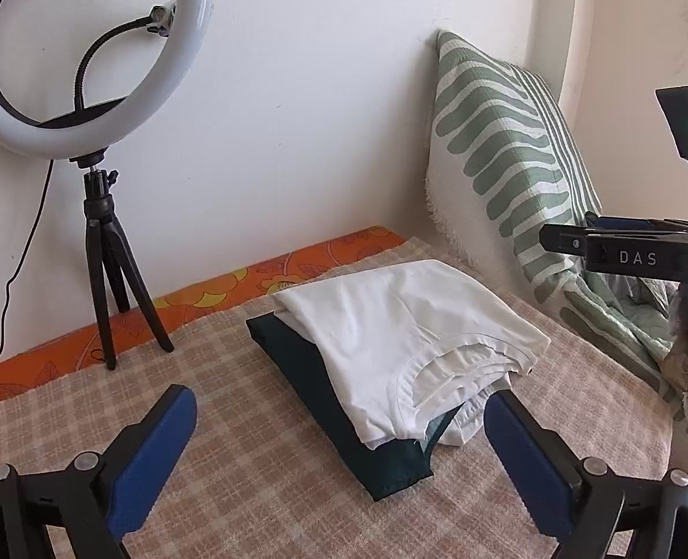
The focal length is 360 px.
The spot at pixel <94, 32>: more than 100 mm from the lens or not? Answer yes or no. yes
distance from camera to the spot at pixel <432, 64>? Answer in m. 0.568 m from the camera.
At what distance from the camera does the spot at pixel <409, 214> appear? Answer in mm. Roughly 759 mm.
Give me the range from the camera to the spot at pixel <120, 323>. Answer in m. I'd say 0.384 m.
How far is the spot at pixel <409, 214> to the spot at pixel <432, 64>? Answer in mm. Around 329 mm.
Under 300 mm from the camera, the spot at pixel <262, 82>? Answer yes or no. no
